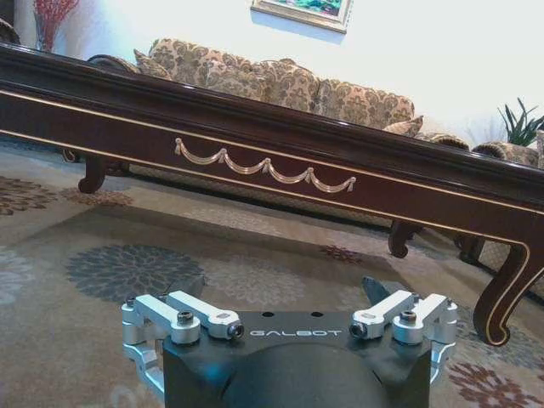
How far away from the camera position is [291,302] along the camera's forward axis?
3.159ft

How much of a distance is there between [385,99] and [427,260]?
4.510 feet

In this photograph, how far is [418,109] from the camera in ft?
9.381

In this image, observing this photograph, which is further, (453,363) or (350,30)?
(350,30)

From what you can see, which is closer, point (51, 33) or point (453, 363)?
point (453, 363)

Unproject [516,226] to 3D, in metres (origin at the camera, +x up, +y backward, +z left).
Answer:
(-0.055, -0.886, -0.667)

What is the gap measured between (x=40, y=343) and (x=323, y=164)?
2.289 feet

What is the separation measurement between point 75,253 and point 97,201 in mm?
576

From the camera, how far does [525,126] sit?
265.2 centimetres

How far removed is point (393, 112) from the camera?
100.07 inches

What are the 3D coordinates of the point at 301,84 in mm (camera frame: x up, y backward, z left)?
(925, -2530, -254)

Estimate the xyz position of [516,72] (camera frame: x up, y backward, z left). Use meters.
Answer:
(1.136, -2.809, -2.114)

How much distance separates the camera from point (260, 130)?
2.658ft

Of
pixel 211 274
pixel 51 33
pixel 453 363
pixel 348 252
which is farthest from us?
pixel 51 33

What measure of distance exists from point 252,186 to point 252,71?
74.06 inches

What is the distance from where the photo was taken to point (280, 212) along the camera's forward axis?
2.041m

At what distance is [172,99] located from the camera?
0.780m

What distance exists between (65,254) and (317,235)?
3.752ft

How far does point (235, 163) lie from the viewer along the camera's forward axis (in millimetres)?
833

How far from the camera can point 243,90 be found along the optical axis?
2359mm

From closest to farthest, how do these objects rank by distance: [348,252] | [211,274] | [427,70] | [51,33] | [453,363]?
[453,363]
[211,274]
[348,252]
[51,33]
[427,70]

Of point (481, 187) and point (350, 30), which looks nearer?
point (481, 187)

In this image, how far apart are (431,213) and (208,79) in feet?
6.370
